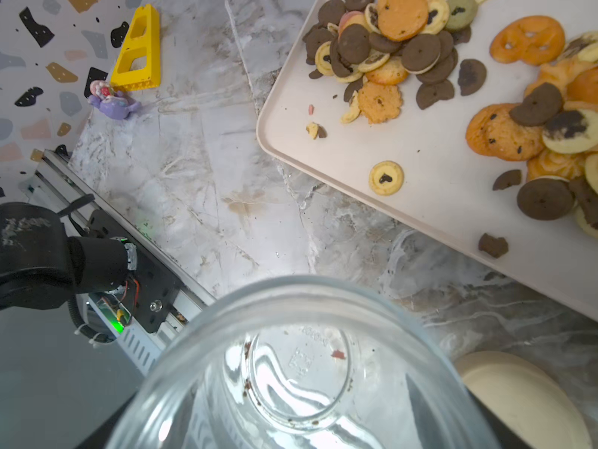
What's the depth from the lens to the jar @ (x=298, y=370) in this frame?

Roughly 9.6 inches.

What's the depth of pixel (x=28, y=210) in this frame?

Roughly 9.6 inches.

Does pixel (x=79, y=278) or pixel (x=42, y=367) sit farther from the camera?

Pixel (x=42, y=367).

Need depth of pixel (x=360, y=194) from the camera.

Roughly 9.5 inches.

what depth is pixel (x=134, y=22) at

Roughly 15.7 inches.

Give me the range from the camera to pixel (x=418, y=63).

Roughly 8.6 inches.

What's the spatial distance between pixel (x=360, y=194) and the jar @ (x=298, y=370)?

Roughly 6.7 inches.

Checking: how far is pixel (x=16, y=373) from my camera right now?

Roughly 16.0 inches.

